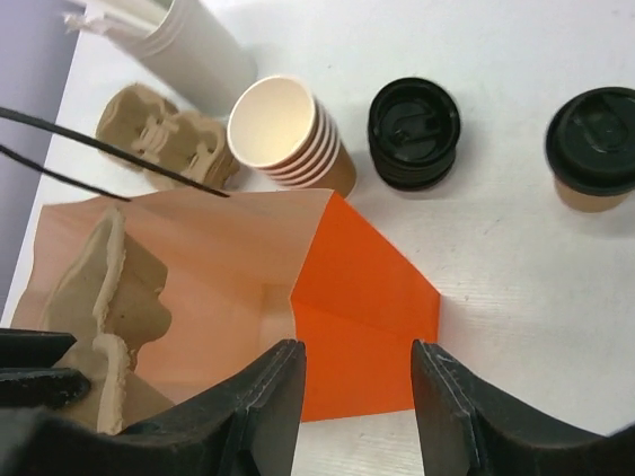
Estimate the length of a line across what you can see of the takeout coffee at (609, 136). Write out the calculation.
Actual size ≈ 8.3 cm
Endpoints: (609, 87), (609, 195)
Apparent size = 195 - 87 = 108 px
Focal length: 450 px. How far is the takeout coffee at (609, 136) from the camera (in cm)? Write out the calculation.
Distance = focal length × actual size / apparent size = 450 × 8.3 / 108 = 34.6 cm
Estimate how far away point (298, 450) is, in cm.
46.6
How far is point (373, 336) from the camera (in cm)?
28.0
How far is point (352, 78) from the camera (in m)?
0.548
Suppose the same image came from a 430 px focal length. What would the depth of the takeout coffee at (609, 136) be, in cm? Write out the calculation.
Distance = focal length × actual size / apparent size = 430 × 8.3 / 108 = 33.0 cm
